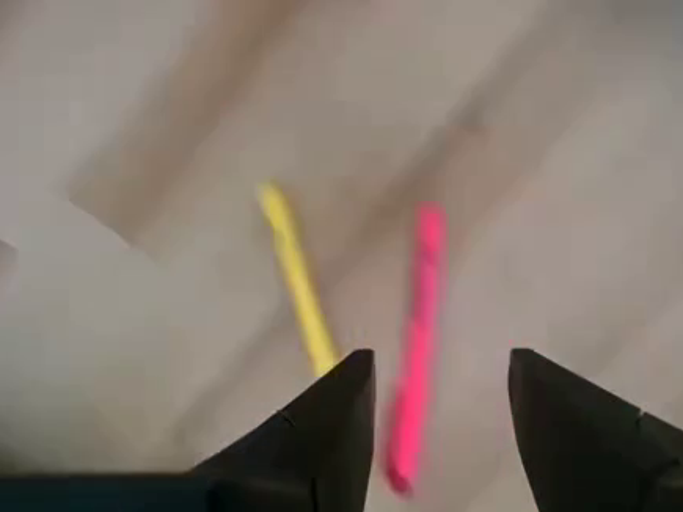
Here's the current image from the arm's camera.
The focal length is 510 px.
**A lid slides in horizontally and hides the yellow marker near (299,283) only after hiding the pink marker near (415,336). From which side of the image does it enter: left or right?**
right

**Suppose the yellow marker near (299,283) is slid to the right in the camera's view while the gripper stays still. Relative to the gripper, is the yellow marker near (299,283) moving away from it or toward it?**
toward it

